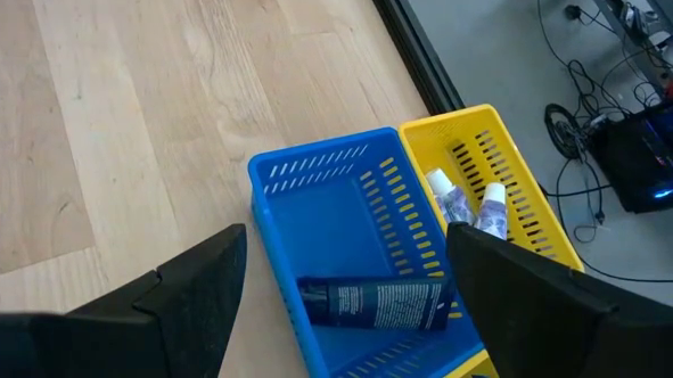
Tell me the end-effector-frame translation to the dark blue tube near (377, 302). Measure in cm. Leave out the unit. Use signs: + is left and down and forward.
[-2.9, +9.4, +8.5]
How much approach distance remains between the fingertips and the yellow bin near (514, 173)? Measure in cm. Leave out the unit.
18.6
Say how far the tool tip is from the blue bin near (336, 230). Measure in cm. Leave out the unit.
16.4
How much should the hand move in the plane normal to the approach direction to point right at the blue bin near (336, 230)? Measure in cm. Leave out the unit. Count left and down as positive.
[-0.8, +7.8]
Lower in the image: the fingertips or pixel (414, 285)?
pixel (414, 285)
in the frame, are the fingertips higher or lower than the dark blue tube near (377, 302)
higher
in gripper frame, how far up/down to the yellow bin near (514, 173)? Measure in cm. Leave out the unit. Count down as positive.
+4.9
